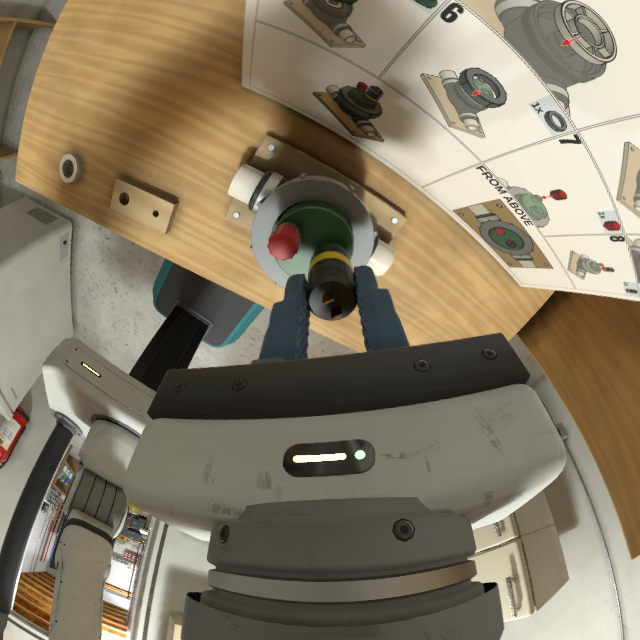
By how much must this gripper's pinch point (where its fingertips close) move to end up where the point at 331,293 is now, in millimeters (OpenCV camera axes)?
(-1, 7, -21)

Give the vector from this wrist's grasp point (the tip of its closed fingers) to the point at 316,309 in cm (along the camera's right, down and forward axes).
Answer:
(-0.9, 1.5, -1.3)

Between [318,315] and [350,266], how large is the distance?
37 millimetres

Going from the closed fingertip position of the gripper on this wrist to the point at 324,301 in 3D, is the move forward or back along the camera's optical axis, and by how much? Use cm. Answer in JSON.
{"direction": "back", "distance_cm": 2.4}

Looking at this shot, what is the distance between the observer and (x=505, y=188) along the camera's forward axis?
177 mm

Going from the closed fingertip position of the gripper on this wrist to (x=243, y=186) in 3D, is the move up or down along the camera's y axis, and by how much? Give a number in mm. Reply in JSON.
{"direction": "up", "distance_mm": 97}

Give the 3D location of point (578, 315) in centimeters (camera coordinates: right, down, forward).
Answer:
(39.7, -0.7, 29.6)

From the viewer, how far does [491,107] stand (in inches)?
4.45

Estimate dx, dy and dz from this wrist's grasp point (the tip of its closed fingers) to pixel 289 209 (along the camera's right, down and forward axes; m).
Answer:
(-0.029, -0.060, 0.029)

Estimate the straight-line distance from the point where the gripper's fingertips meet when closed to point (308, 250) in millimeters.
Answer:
43

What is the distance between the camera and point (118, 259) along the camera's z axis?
1.171 meters

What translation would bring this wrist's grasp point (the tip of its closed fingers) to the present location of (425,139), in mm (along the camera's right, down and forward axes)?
(78, -124, 17)

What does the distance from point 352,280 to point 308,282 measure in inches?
0.93

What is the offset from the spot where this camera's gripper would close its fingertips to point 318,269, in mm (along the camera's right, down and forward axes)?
(-7, -7, -13)

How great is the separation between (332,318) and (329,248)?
5.3 cm

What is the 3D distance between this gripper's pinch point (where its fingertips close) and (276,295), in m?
0.190

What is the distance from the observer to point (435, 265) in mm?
314

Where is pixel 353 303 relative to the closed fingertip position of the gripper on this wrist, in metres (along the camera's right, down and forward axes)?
(0.011, 0.012, -0.016)

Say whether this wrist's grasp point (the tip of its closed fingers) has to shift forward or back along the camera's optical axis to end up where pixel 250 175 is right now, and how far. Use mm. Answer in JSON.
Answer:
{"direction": "forward", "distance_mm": 56}

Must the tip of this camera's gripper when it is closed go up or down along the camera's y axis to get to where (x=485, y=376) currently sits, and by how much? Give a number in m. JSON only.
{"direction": "down", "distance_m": 0.035}
